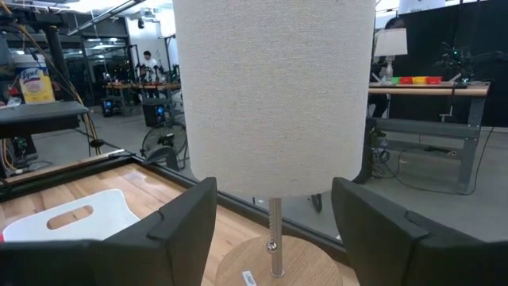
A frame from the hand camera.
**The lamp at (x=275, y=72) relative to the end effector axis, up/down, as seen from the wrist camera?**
up by 40 mm

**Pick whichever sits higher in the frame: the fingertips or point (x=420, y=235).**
the fingertips

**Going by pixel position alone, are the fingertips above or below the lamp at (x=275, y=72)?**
below

